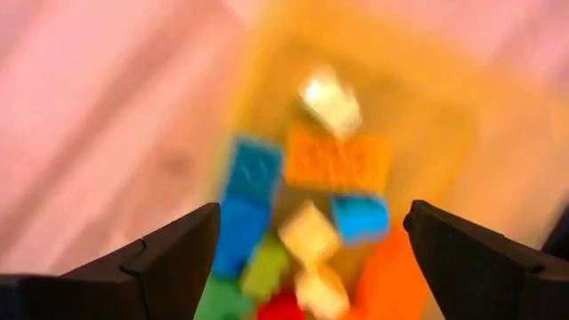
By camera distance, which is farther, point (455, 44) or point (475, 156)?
point (475, 156)

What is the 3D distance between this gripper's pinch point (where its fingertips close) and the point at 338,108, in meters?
0.076

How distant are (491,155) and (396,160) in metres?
0.076

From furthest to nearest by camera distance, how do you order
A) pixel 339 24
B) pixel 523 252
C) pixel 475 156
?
pixel 475 156 > pixel 339 24 > pixel 523 252

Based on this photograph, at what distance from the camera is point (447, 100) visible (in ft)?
0.669

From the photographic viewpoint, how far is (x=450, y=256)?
8.1cm

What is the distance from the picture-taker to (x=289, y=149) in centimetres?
17.7

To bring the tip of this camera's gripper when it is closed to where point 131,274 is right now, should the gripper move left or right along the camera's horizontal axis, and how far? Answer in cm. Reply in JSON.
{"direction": "left", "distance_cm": 4.2}

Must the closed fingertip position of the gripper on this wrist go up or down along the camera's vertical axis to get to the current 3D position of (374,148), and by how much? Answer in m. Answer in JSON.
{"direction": "up", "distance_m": 0.028}

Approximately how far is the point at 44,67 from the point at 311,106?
16.6 cm

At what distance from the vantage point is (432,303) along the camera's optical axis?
24.1 cm

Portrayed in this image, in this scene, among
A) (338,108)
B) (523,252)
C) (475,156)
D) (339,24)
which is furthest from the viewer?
(475,156)

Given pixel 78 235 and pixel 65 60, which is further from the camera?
pixel 78 235

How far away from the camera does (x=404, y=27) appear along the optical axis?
0.622 ft

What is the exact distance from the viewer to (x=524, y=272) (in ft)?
0.194

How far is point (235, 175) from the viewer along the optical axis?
17.1 cm

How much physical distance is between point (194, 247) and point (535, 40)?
10.11 inches

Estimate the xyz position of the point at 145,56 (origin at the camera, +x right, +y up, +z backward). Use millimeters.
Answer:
(-89, 67, -180)

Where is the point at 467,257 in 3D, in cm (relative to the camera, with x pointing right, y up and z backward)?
(4.7, -2.5, -7.5)

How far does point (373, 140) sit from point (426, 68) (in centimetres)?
6.9

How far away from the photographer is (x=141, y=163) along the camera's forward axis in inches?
7.69

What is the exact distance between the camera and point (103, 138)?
0.620 feet

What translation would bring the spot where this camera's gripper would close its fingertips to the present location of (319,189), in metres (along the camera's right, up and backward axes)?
(0.014, 0.000, -0.100)

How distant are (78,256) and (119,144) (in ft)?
0.297

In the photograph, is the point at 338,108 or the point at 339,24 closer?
the point at 338,108

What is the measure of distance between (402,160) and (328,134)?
0.226 ft

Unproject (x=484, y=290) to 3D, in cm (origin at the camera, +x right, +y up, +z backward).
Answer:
(4.8, -3.1, -6.9)
